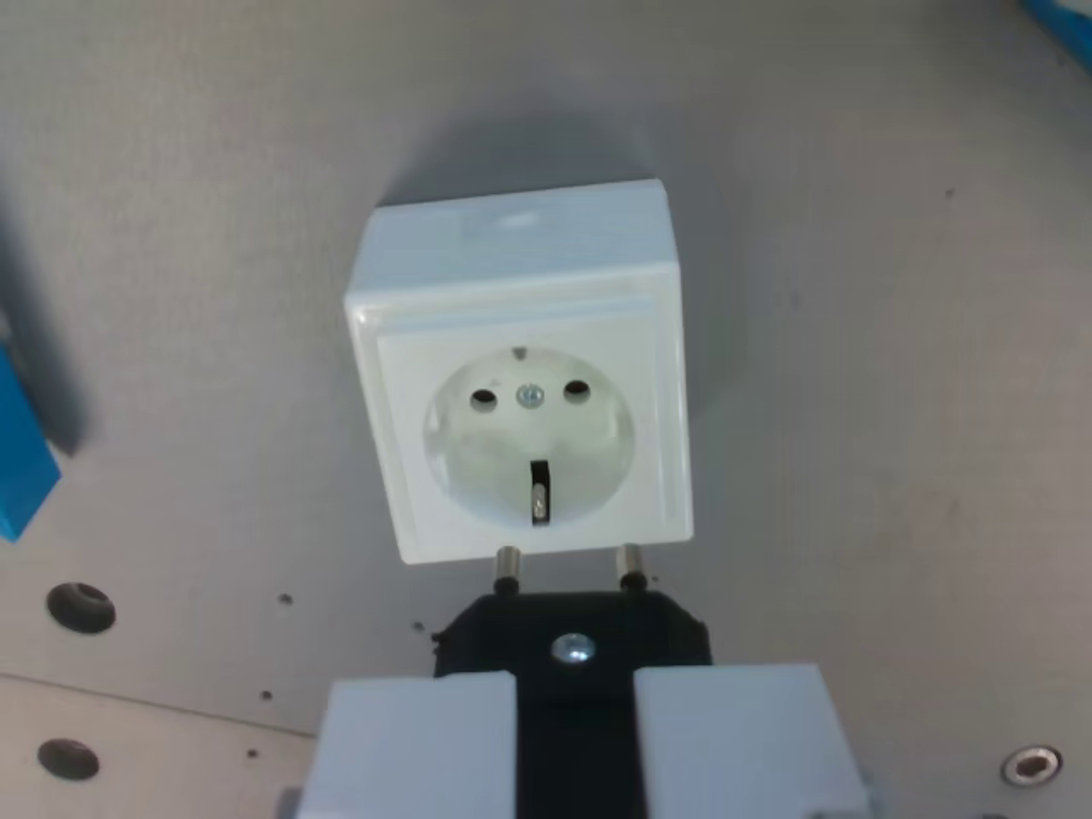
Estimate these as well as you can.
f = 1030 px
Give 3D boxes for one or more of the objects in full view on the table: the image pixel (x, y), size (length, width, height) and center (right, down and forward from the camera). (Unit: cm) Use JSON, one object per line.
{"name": "white power socket", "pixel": [521, 357], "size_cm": [6.0, 5.9, 5.0], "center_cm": [-0.3, -1.0, 21.3]}

